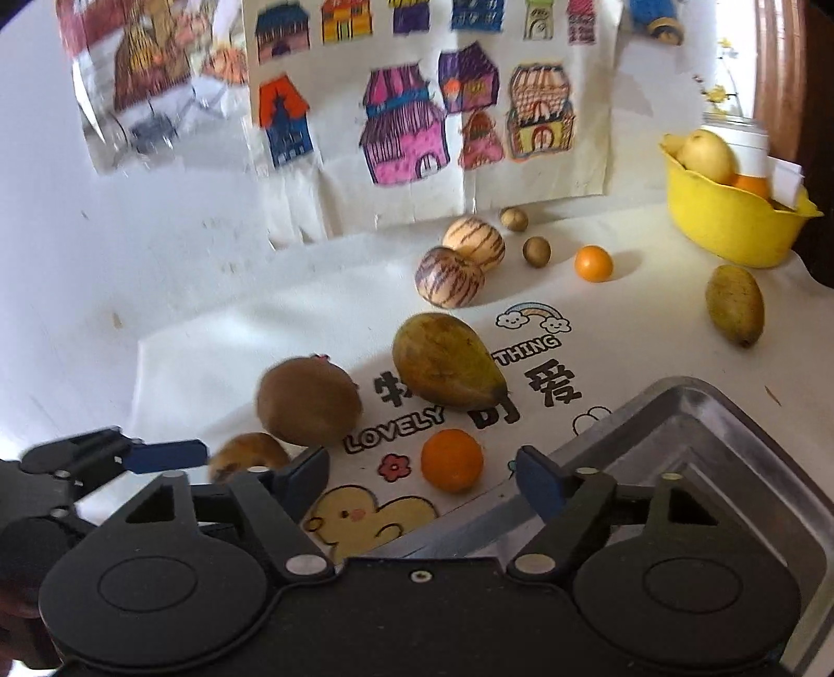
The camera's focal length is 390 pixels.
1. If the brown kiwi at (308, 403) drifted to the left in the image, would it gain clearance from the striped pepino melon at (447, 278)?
Yes.
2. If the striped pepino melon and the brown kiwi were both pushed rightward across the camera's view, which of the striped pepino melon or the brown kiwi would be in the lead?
The striped pepino melon.
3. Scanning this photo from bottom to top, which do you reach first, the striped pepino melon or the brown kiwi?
The brown kiwi.
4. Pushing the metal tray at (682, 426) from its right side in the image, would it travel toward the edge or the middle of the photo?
The middle.
